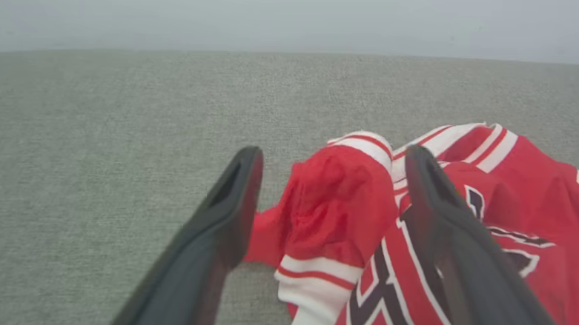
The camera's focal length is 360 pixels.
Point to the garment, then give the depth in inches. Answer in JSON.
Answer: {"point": [527, 246], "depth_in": 6}
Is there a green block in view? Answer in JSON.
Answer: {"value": false}
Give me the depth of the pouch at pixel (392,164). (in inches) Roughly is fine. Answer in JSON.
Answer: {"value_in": null}
